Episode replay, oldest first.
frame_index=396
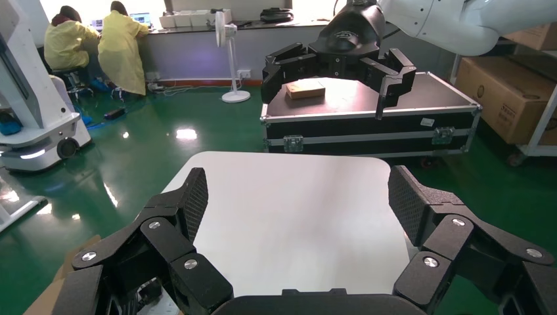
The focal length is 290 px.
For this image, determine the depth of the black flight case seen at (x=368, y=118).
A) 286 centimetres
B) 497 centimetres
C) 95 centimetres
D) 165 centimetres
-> D
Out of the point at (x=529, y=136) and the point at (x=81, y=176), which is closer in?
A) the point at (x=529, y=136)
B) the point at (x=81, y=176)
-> A
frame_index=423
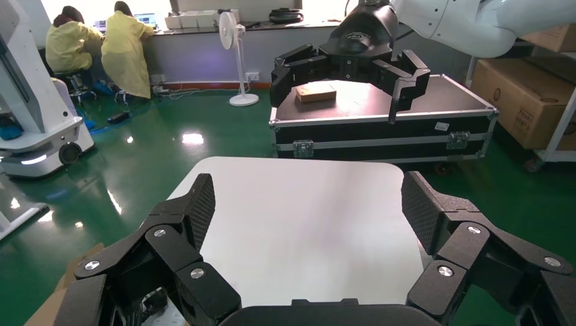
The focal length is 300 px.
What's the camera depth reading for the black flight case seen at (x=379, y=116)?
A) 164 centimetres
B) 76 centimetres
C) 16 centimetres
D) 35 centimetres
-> A
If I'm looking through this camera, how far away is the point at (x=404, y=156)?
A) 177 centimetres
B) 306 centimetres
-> A
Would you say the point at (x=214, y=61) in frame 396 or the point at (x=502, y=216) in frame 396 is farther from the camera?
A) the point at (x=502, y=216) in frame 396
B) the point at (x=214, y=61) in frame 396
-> B
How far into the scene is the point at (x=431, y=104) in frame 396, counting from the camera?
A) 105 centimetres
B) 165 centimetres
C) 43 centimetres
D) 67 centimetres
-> B
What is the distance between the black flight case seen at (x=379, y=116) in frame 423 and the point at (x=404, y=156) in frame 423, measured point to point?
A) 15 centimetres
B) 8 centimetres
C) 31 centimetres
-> C
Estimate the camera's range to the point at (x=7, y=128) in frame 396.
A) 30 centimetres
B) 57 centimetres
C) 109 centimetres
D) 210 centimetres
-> D
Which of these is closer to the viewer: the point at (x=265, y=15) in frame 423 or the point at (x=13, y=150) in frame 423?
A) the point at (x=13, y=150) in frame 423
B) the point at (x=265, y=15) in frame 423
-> A
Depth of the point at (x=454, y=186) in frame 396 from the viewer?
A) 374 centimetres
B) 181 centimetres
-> B
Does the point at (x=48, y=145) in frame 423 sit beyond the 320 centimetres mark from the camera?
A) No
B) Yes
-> A
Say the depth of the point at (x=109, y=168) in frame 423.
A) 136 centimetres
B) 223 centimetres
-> B
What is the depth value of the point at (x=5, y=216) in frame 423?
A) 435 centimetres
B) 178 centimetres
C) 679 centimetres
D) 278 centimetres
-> B
